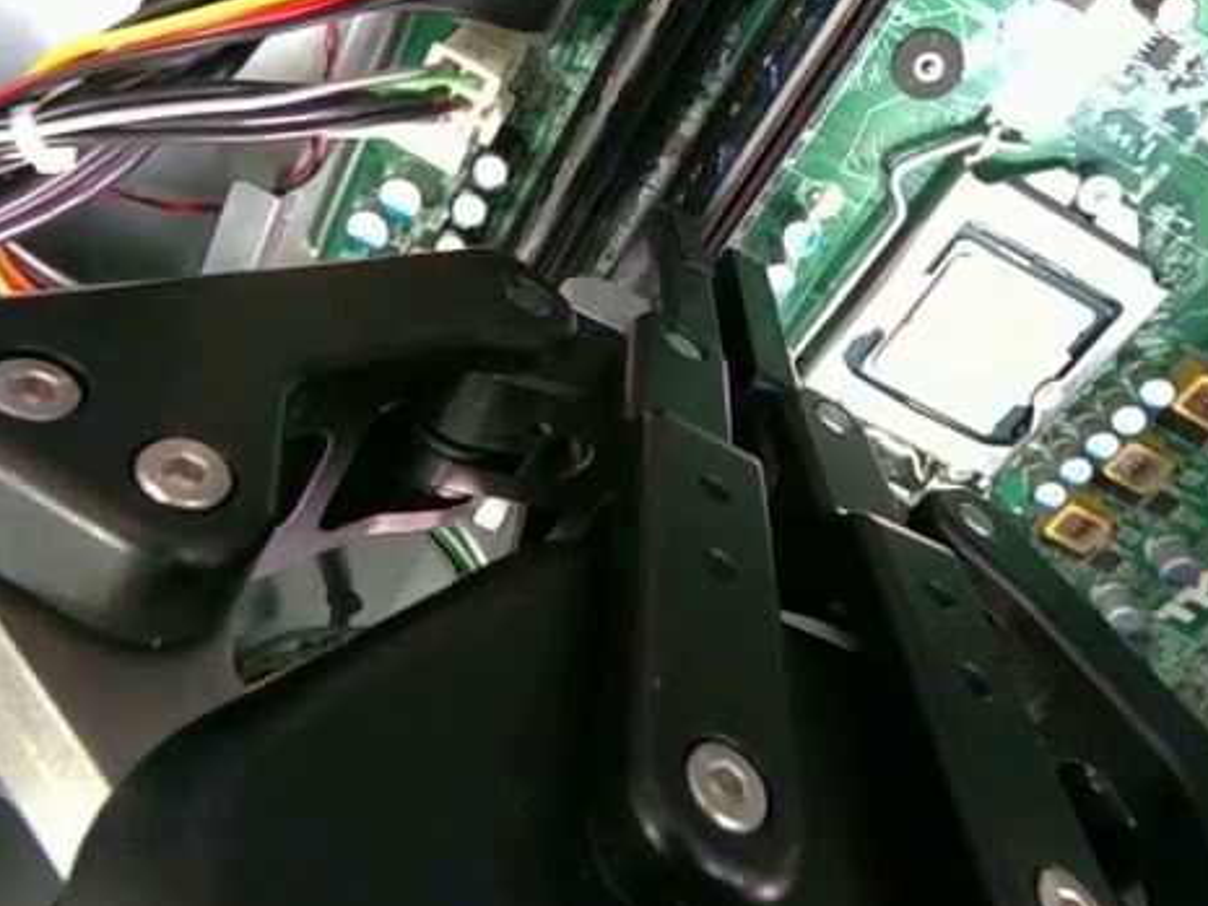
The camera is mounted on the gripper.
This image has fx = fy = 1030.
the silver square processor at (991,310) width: 5.4 cm.
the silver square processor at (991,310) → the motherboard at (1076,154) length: 3.1 cm.
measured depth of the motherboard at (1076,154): 17.8 cm.
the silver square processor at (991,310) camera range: 18.9 cm.
